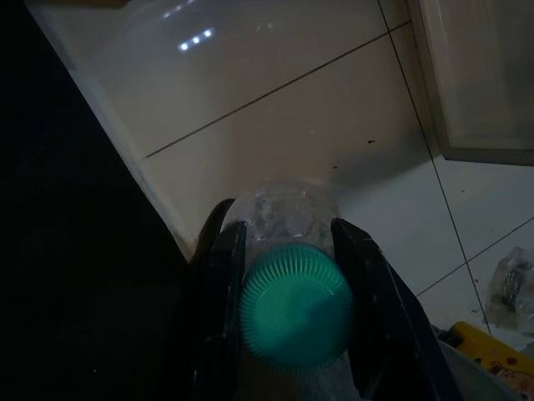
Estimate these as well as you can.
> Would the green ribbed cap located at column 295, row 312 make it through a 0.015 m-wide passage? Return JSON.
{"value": false}
